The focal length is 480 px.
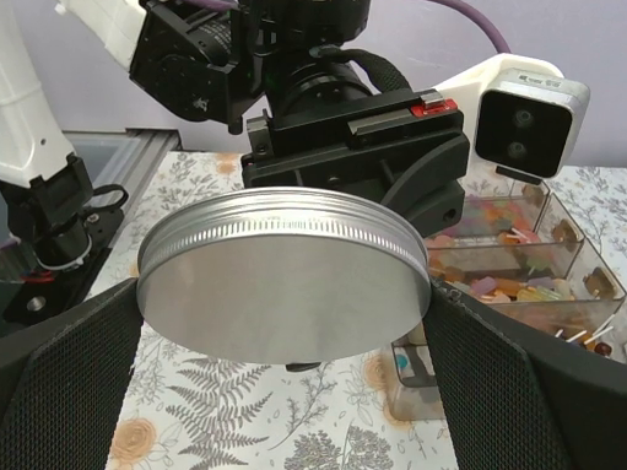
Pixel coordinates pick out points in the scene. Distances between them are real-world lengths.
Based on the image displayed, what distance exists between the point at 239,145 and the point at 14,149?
0.399 metres

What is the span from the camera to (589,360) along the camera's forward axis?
8.6 centimetres

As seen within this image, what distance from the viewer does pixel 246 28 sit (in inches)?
10.50

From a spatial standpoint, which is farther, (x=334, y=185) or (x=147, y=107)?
(x=147, y=107)

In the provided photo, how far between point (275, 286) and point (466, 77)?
6.26 inches

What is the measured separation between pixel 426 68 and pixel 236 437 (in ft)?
1.799

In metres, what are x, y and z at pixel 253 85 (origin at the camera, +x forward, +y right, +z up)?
(0.296, -0.038, 0.093)

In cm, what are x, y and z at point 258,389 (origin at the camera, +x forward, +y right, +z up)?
(45.7, -5.3, -14.6)

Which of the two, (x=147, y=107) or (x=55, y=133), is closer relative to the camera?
(x=55, y=133)

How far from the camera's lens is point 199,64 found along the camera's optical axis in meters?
0.276

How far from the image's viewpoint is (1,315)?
519 mm

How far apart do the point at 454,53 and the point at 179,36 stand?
1.671 ft

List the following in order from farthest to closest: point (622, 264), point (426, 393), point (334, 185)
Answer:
point (622, 264) > point (426, 393) > point (334, 185)

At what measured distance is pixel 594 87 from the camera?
0.698m

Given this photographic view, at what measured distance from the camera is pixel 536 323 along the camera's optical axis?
479mm

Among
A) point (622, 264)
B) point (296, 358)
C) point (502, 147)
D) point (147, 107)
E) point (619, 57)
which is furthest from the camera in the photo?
point (147, 107)

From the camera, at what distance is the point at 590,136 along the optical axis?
2.457ft

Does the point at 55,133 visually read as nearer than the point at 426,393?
No

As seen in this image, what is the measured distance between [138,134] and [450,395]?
0.797 metres

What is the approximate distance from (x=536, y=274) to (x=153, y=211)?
0.492m

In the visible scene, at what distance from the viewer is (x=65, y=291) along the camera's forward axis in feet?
1.766

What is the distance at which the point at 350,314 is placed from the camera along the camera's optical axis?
13.3 centimetres

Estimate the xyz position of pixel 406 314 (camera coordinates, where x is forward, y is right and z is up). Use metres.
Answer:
(0.138, 0.026, -0.022)
